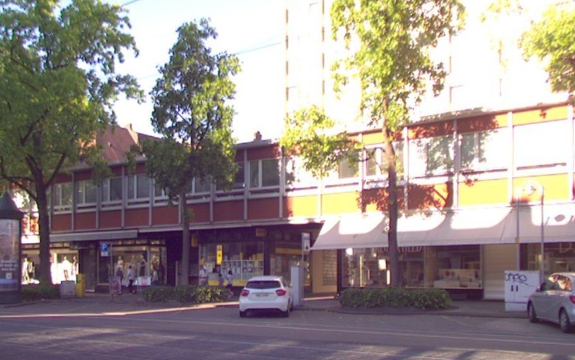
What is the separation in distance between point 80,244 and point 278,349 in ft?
115

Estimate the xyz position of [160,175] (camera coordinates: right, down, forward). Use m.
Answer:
(-6.46, -0.20, 33.73)

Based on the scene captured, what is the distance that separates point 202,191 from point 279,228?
578 centimetres

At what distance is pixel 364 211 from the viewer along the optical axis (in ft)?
104

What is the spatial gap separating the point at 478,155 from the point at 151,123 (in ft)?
48.7

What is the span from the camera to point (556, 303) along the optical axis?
61.6 feet

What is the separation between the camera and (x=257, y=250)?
143ft

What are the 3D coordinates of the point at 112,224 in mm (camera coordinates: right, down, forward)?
(-10702, 2641, 40224)

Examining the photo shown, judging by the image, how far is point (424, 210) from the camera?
30.0 metres

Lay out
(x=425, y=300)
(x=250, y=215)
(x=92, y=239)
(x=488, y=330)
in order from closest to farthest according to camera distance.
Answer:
(x=488, y=330), (x=425, y=300), (x=250, y=215), (x=92, y=239)

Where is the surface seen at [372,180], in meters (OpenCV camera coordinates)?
(3.92, 0.03, 31.62)

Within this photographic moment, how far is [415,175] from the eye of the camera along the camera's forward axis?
1204 inches

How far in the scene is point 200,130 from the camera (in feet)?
109

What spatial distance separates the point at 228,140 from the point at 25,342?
1951cm

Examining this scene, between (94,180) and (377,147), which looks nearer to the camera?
(377,147)

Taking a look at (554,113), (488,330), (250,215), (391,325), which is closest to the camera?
(488,330)

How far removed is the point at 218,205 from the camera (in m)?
36.2

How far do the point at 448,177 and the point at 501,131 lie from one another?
3678 millimetres

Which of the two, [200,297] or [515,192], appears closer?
[515,192]

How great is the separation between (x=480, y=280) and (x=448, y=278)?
58.8 inches

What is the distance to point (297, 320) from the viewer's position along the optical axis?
74.4 feet

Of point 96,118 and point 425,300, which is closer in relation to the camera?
point 425,300

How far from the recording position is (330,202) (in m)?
32.6
